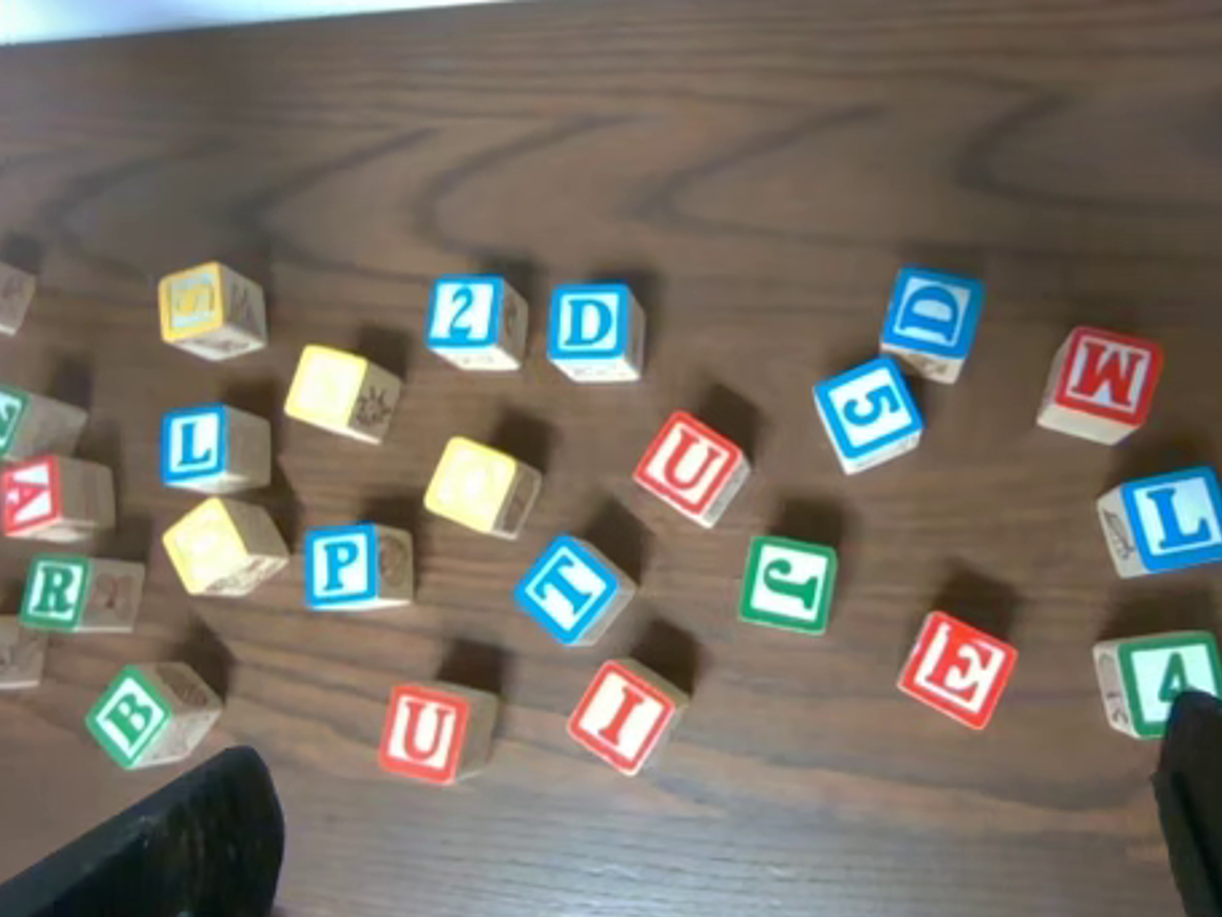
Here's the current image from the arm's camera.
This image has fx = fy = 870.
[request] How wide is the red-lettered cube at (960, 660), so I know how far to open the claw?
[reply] 31 mm
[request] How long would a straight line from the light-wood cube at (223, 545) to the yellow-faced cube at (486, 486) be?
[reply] 114 mm
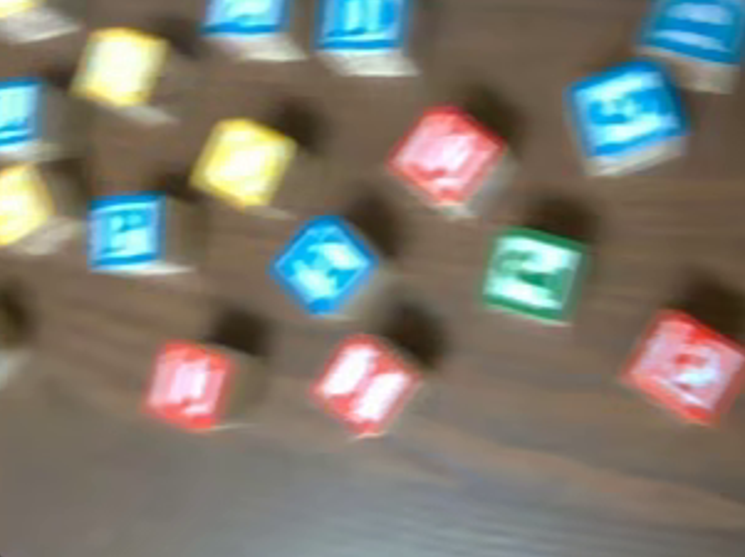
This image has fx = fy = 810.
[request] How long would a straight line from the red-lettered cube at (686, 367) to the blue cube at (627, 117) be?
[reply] 91 mm
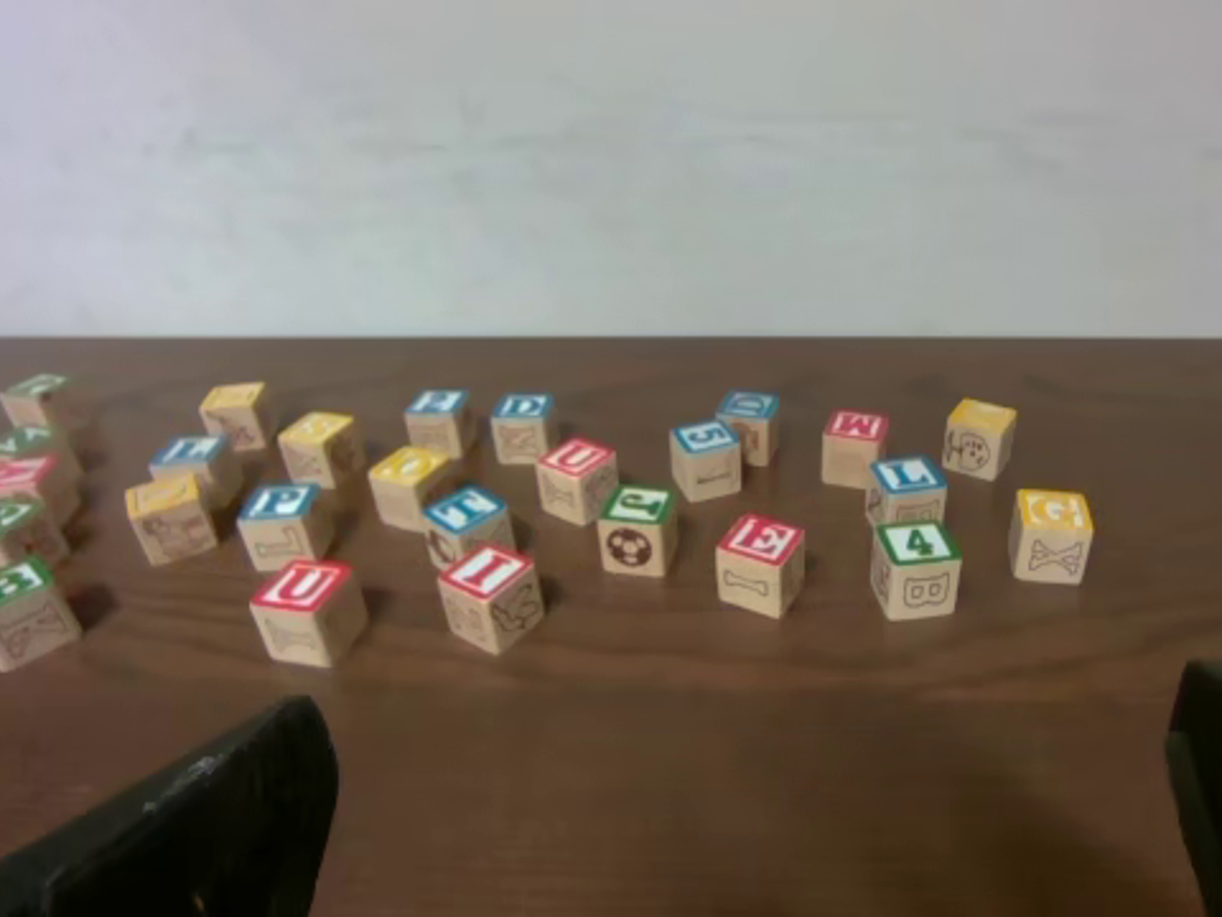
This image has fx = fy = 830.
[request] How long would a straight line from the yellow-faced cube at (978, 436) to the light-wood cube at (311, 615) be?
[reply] 326 mm
